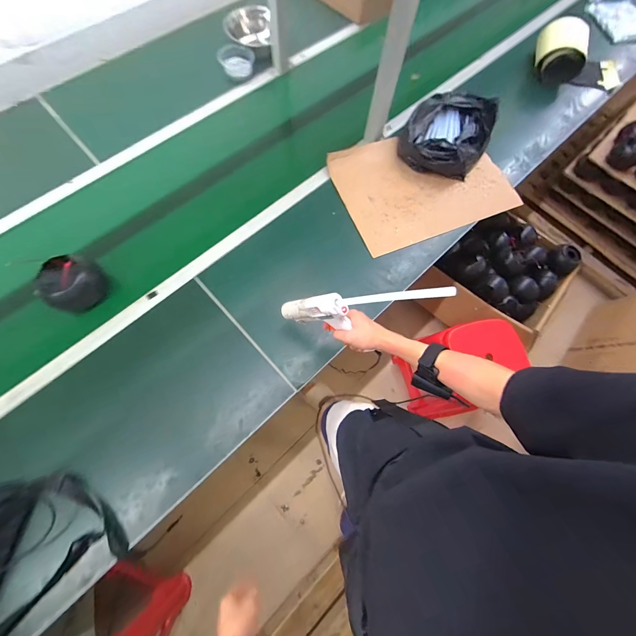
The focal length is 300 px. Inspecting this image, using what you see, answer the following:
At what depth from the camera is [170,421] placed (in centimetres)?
70.4

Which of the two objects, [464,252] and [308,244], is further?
[464,252]

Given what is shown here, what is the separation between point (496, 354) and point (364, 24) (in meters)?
1.316

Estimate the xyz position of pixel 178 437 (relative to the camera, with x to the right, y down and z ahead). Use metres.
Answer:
(-0.325, 0.278, 0.689)

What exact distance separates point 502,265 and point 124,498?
1.527m

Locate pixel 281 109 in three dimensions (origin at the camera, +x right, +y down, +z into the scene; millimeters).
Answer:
(-140, -799, 1132)

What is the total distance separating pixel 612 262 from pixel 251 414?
77.01 inches

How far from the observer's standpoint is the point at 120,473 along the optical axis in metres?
0.642

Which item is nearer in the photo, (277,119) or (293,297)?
(293,297)

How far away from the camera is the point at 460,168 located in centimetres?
83.0

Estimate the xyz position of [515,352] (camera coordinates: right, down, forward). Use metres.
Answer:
(0.674, 0.117, 1.012)

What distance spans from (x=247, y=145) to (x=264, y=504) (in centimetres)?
146.3

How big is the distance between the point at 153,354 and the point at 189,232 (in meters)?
0.532

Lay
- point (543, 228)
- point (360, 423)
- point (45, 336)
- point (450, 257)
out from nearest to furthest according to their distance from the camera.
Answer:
point (360, 423), point (45, 336), point (450, 257), point (543, 228)

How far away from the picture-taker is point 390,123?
3.205ft

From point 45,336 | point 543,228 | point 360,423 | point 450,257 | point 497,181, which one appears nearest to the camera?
point 360,423

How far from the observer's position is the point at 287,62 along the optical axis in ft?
3.367

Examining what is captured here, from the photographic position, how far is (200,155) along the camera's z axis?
1.111 meters

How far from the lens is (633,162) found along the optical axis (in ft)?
4.205

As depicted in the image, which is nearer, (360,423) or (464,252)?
(360,423)

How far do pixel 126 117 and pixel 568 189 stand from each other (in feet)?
6.643

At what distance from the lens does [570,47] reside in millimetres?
967

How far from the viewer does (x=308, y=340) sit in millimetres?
826
